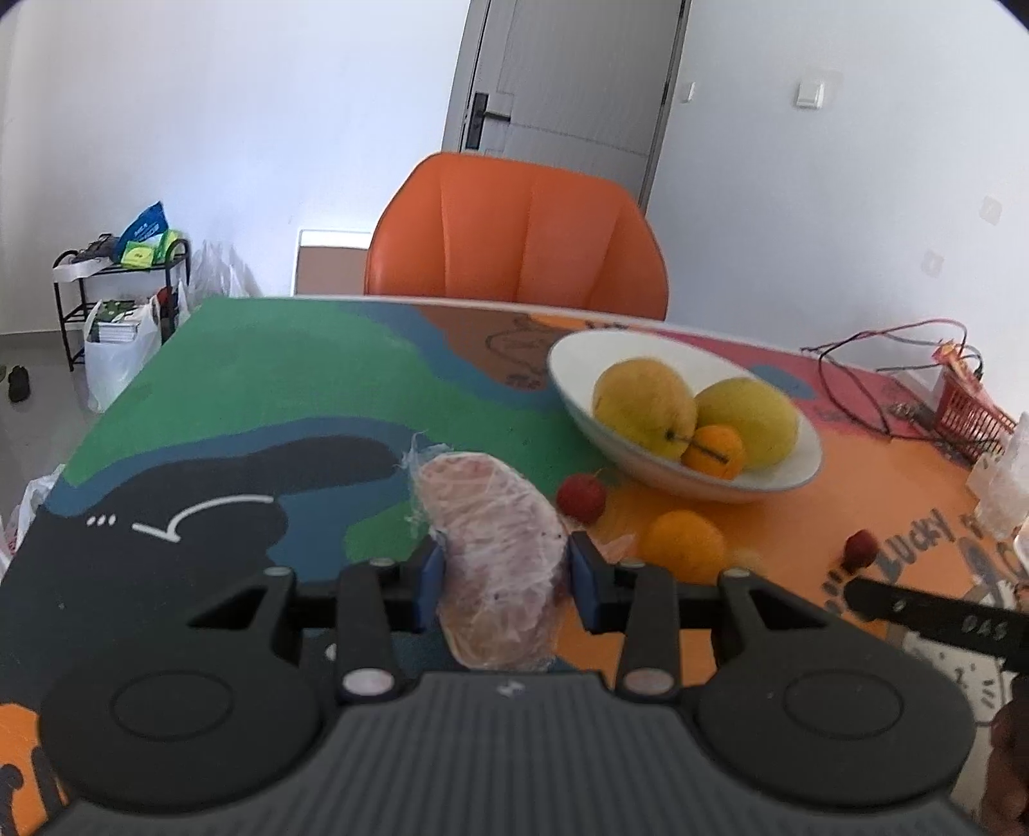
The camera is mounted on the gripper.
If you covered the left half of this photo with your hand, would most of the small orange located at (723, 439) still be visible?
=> yes
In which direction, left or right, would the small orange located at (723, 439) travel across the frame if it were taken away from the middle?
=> right
